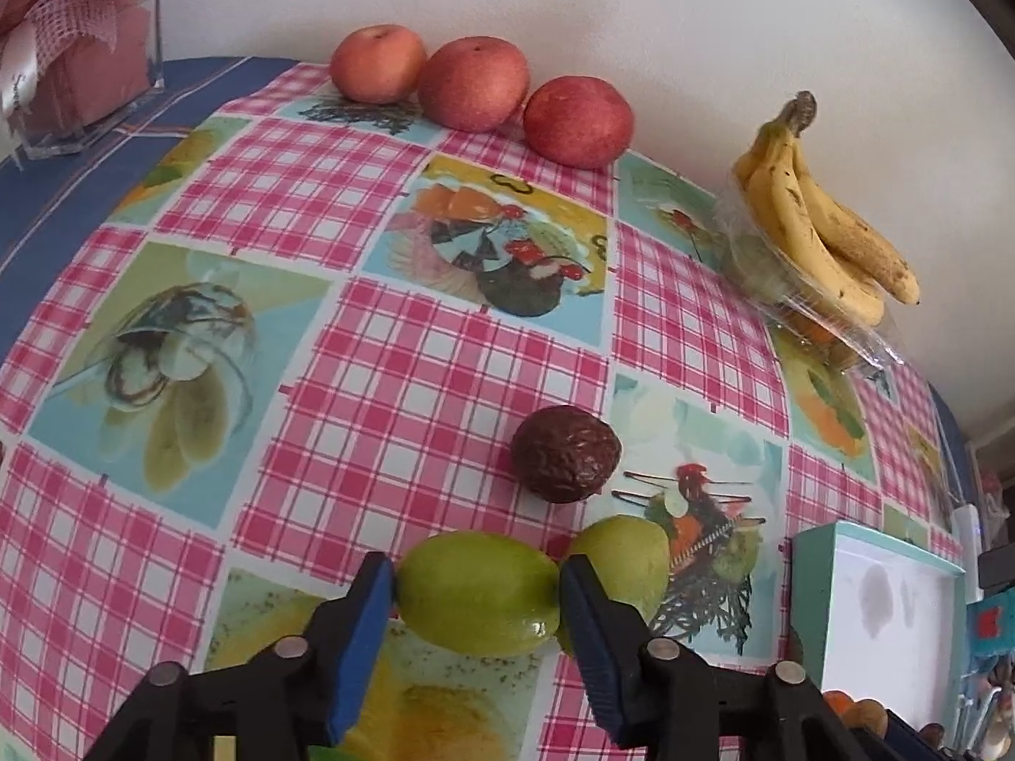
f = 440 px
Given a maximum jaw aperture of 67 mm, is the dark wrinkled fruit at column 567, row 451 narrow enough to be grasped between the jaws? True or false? True
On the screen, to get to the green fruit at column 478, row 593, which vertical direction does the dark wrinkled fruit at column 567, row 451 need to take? Down
